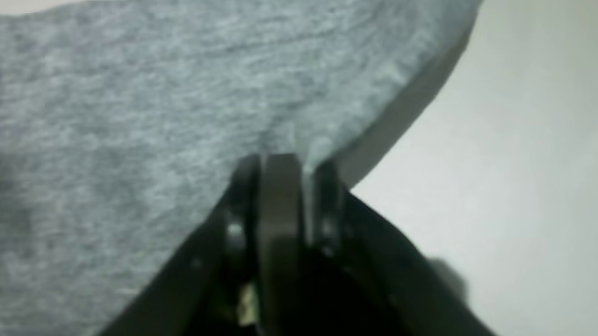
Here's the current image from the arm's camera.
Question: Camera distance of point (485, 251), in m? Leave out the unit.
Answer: 0.105

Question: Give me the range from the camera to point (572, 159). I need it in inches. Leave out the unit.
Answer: 4.1

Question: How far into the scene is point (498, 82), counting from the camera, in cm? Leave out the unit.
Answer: 11.0

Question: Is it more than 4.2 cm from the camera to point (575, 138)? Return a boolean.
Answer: True

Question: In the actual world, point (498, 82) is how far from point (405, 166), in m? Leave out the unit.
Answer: 0.029

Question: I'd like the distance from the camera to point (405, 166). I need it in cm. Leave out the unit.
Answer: 11.0

